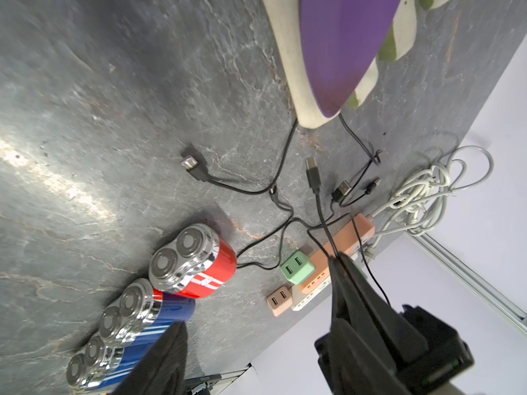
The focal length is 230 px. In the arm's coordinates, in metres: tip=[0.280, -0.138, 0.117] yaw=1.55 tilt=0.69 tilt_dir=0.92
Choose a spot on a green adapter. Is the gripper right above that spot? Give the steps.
Green adapter: at (297, 267)
Spot straight below the gripper: (167, 183)
Gap right in the picture ~ 0.124 m
Gap up in the picture ~ -0.206 m
Picture right, in the arm's axes = (cos(yaw), sin(yaw)) = (cos(1.55), sin(1.55)) = (0.021, 1.000)
Picture up, in the arm's axes = (-sin(yaw), cos(yaw)) = (-1.000, 0.021)
Move = gap right * picture right + gap up * picture up = 0.124 * (0.021, 1.000) + (-0.206) * (-1.000, 0.021) = (0.209, 0.120) m
Target = tip + move = (0.280, -0.138) + (0.209, 0.120) = (0.489, -0.018) m
Distance to move = sqrt(0.209**2 + 0.120**2) = 0.241 m
Lined up (within 0.02 m)? 0.241 >= 0.02, so no
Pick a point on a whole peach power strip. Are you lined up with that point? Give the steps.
Whole peach power strip: at (309, 288)
Spot straight below the gripper: (167, 183)
Gap right in the picture ~ 0.154 m
Gap up in the picture ~ -0.292 m
Picture right, in the arm's axes = (cos(yaw), sin(yaw)) = (cos(1.55), sin(1.55)) = (0.021, 1.000)
Picture up, in the arm's axes = (-sin(yaw), cos(yaw)) = (-1.000, 0.021)
Move = gap right * picture right + gap up * picture up = 0.154 * (0.021, 1.000) + (-0.292) * (-1.000, 0.021) = (0.295, 0.148) m
Target = tip + move = (0.280, -0.138) + (0.295, 0.148) = (0.575, 0.010) m
Distance to move = sqrt(0.295**2 + 0.148**2) = 0.330 m
Lined up (within 0.02 m)? 0.330 >= 0.02, so no
